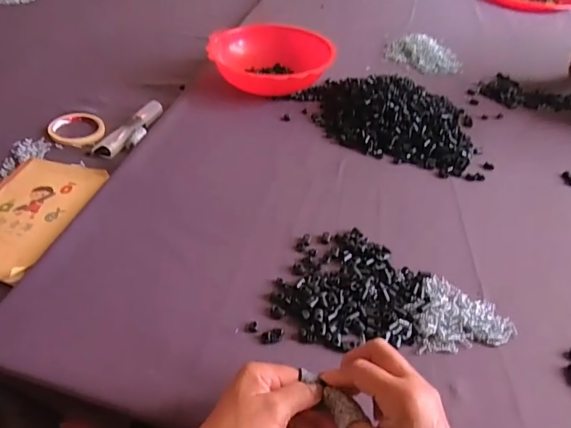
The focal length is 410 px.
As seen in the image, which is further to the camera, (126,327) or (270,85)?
(270,85)

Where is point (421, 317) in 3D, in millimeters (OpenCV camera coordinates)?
(147, 113, 471)

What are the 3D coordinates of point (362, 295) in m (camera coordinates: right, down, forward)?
(0.086, 0.092, 0.480)

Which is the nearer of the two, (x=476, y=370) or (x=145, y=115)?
(x=476, y=370)

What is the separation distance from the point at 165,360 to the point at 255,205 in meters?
0.249

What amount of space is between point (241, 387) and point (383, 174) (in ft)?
1.421

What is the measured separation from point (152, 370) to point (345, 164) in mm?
422

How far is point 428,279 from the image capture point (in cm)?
51.0

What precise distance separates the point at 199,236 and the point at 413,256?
0.280 m

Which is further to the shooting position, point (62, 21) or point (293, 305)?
point (62, 21)

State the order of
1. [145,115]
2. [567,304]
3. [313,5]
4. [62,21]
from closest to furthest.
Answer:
[567,304] → [145,115] → [62,21] → [313,5]

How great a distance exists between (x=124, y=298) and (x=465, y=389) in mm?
374

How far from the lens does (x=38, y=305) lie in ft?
1.422

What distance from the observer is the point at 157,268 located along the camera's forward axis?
497 millimetres

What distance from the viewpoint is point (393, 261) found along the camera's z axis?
534 millimetres

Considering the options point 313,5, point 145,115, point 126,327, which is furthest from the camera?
point 313,5

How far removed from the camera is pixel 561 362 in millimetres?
462

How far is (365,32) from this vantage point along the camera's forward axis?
108.8cm

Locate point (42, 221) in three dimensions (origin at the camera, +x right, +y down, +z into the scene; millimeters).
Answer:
(-334, 11, 540)

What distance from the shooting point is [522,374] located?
1.470ft

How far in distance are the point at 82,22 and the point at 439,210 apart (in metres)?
1.105

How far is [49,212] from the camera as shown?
0.552m

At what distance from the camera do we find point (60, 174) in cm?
60.6
